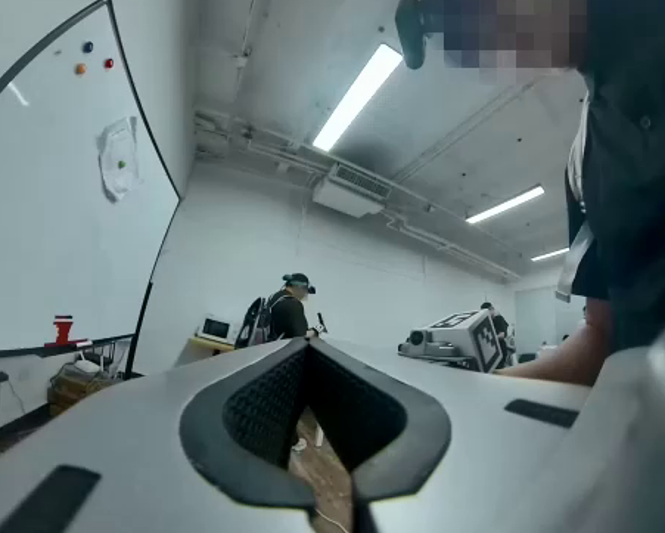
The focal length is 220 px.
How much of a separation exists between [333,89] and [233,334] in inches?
108.88

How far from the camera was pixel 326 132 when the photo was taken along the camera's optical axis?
73.41 inches

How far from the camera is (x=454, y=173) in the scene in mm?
2870

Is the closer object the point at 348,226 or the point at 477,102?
the point at 477,102

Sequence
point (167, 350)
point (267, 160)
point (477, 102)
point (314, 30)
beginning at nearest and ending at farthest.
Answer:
point (314, 30) < point (477, 102) < point (167, 350) < point (267, 160)

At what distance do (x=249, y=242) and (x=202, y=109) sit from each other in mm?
1729

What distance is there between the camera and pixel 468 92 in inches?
66.77

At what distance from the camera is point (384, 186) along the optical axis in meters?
2.900

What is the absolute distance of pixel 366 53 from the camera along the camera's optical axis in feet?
4.713

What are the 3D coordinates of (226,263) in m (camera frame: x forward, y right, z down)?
(2.610, -1.324, -0.009)

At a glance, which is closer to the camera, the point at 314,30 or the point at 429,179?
the point at 314,30

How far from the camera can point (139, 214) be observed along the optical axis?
0.787m

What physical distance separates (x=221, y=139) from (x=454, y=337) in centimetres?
303.7

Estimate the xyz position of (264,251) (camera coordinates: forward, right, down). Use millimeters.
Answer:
(2880, -902, -184)

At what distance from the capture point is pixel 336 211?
3.541 m

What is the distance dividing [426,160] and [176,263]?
3.408 meters

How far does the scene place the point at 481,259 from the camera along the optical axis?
4671 millimetres
